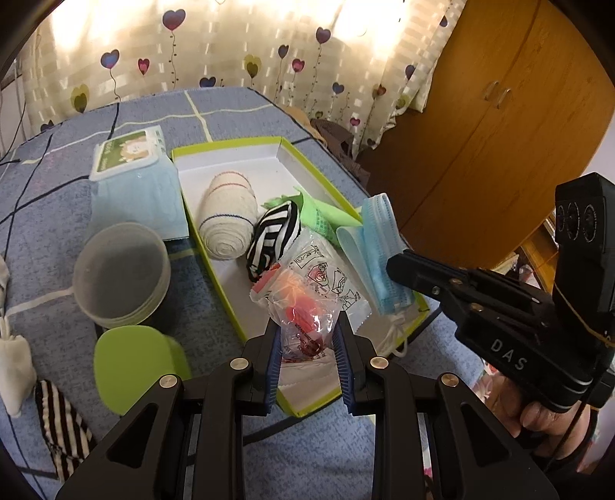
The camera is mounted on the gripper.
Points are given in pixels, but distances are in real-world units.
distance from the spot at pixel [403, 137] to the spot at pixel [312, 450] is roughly 104.6 centimeters
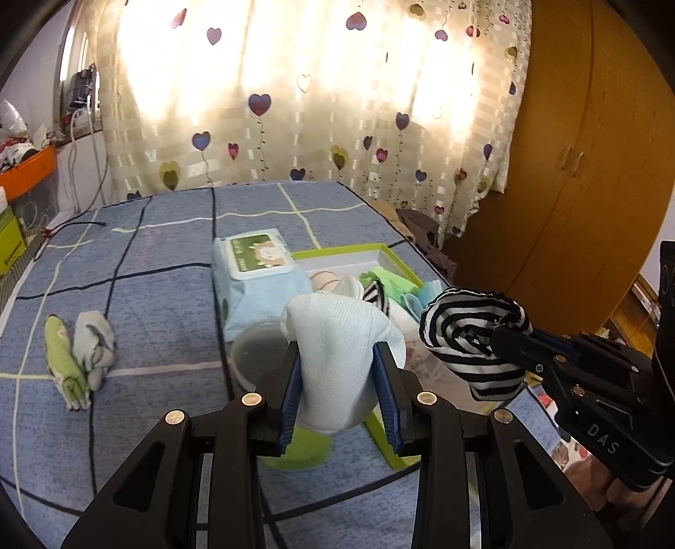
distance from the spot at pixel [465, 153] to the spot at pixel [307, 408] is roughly 99.8 centimeters
